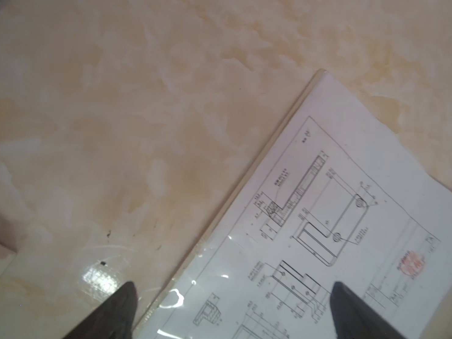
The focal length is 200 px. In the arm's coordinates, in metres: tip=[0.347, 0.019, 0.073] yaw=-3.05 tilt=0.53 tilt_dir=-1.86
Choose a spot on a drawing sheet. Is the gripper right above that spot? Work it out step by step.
Drawing sheet: pixel (339, 211)
Where the gripper would land: (212, 250)
Offset right in the image: about 0.112 m
Offset up in the image: about 0.024 m
Image right, in the arm's axes = (cos(yaw), sin(yaw)) = (cos(-3.05), sin(-3.05)) = (-0.996, -0.091)
Image up, in the arm's axes = (-sin(yaw), cos(yaw)) = (0.091, -0.996)
Move = offset right * image right + offset up * image up = 0.112 * (-0.996, -0.091) + 0.024 * (0.091, -0.996) = (-0.109, -0.034) m
New position = tip + move = (0.347, 0.019) + (-0.109, -0.034) = (0.238, -0.015) m
Length of the move = sqrt((-0.109)^2 + (-0.034)^2) = 0.114 m
Lined up (within 0.02 m)? 0.114 >= 0.02, so no
